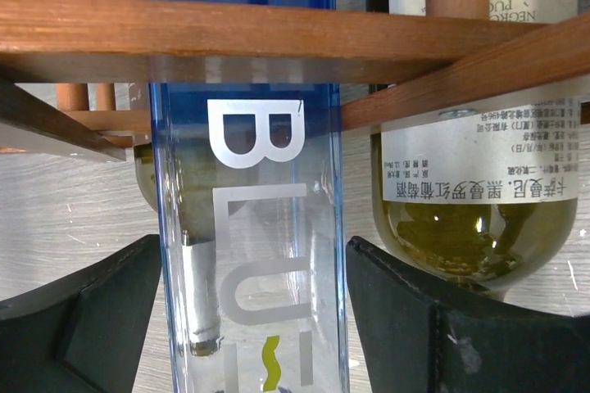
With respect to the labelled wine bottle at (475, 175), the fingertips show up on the left side of the frame.
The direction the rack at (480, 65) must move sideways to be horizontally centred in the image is left.
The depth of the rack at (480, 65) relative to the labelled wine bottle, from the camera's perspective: closer.
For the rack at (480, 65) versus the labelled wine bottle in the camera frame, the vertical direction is up.
